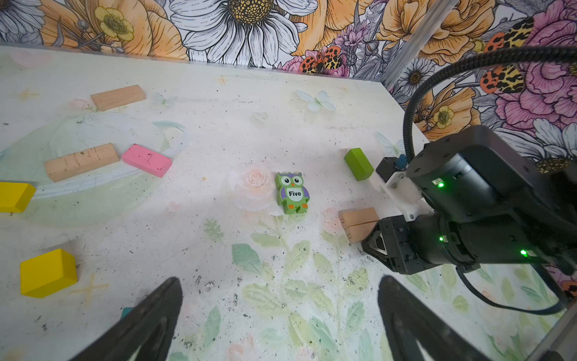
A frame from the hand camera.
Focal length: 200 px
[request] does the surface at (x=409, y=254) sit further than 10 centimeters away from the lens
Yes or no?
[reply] Yes
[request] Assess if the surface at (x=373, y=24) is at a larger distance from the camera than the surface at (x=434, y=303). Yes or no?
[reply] Yes
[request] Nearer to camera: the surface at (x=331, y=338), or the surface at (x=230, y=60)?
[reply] The surface at (x=331, y=338), I think.
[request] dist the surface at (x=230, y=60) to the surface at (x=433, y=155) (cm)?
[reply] Around 53.5 centimeters, point to point.
